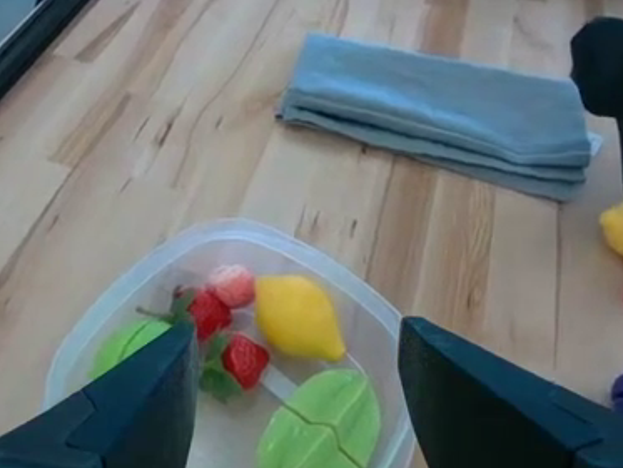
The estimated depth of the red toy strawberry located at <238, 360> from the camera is 288 mm.
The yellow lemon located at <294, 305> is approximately 44 mm in width.
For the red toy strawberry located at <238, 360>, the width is 30 mm.
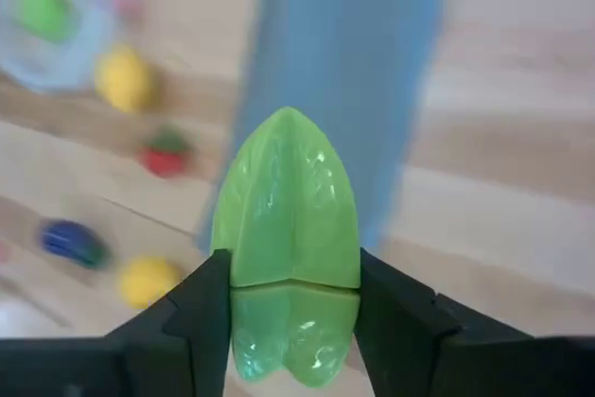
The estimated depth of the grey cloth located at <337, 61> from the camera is 222 mm.
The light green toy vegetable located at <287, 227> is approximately 42 mm in width.
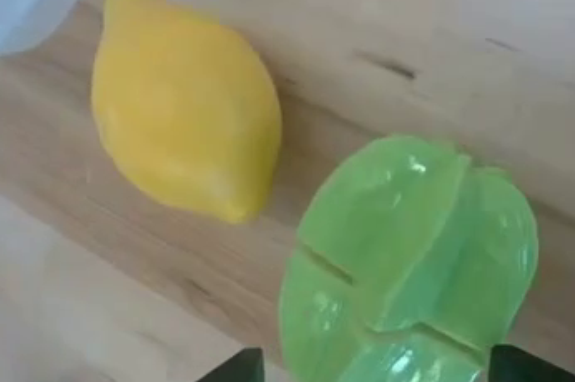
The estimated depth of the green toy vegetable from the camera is 101 mm.
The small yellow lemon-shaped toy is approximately 44 mm in width.
